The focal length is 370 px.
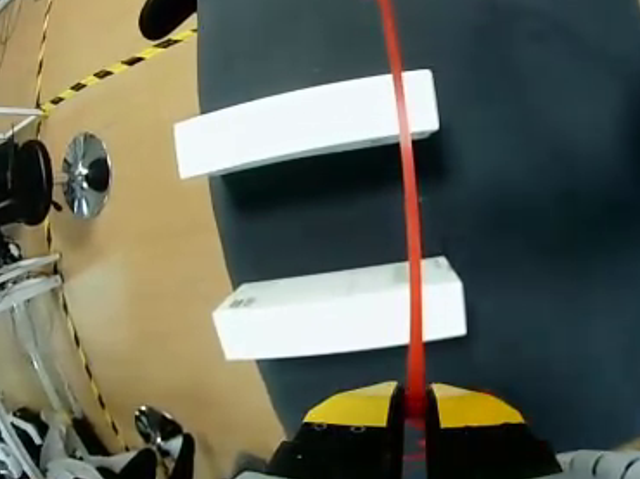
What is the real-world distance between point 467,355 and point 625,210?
12.76 inches

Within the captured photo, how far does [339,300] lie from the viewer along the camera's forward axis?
1.237 feet

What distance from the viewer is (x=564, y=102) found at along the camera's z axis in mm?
388

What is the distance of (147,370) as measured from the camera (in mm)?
1563

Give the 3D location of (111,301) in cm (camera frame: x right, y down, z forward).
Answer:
(-101.3, 28.8, 152.6)

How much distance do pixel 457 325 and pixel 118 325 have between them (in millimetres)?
1674

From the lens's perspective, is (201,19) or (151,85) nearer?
(201,19)

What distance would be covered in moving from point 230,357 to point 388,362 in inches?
8.75

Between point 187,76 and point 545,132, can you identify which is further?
point 187,76

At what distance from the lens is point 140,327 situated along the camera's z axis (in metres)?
1.515

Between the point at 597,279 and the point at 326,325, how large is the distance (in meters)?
0.398

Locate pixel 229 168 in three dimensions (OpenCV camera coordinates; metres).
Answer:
(-0.100, -0.073, 0.381)

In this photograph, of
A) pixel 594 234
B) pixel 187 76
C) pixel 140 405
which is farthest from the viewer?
pixel 140 405

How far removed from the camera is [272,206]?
1.590ft

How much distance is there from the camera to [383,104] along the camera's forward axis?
1.086 feet

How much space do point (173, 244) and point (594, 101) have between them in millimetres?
1417

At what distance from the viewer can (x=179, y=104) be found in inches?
50.66

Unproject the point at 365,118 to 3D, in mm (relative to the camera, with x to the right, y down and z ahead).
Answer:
(40, -116, 337)

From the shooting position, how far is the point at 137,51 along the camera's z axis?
4.217 ft

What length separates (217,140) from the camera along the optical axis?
14.46 inches

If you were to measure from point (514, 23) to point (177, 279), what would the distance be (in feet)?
4.627

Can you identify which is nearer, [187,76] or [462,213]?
[462,213]

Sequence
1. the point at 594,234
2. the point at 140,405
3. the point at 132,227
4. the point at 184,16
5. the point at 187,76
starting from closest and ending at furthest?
the point at 594,234 < the point at 184,16 < the point at 187,76 < the point at 132,227 < the point at 140,405
